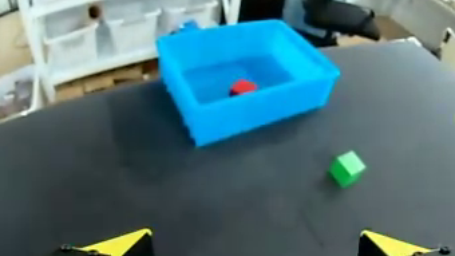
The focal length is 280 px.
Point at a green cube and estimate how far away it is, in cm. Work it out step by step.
Position in the image: (349, 166)
Edge pixels: (333, 181), (358, 156)
Size in the image = sqrt((358 - 333)^2 + (181 - 156)^2) = 35 px
Actual size ≈ 4.5 cm
Distance from the camera = focal length * actual size / size in the image = 280 * 4.5 / 35 = 36.0 cm
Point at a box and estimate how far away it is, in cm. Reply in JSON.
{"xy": [257, 111], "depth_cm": 36.6}
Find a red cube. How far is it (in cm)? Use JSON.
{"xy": [241, 85], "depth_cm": 40.1}
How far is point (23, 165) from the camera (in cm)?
27.5
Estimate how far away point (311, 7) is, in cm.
147.3
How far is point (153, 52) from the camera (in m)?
1.446
